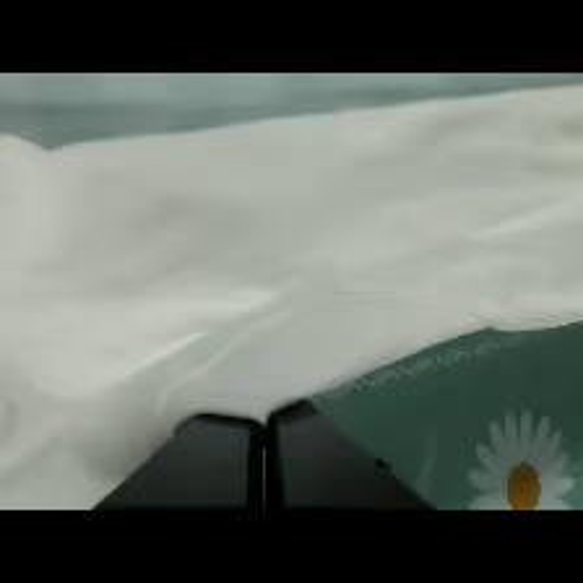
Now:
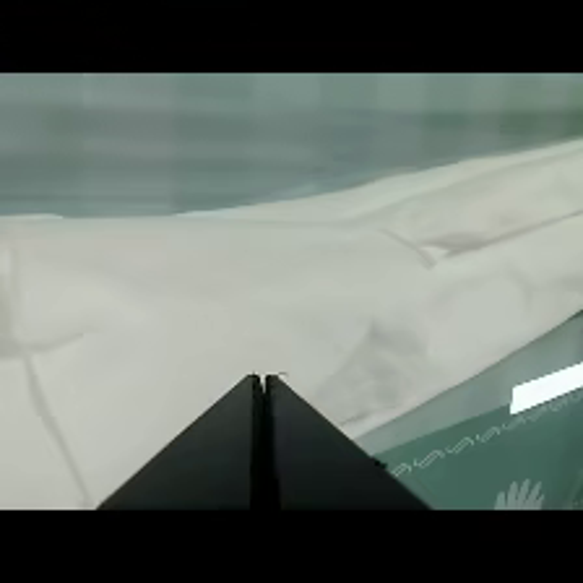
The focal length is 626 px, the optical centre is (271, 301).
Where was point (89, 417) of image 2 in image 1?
out of view
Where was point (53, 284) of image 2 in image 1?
out of view
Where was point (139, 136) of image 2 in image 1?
out of view
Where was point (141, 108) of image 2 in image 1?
out of view
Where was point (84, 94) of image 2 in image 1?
out of view
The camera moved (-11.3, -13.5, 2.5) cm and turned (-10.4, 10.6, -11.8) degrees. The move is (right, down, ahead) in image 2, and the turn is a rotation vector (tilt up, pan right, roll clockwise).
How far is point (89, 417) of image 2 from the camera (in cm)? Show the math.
Same point in image 1: out of view, so can't triangulate
Estimated depth ≈ 25.3 cm
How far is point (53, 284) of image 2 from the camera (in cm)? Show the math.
Same point in image 1: out of view, so can't triangulate
Estimated depth ≈ 23.3 cm
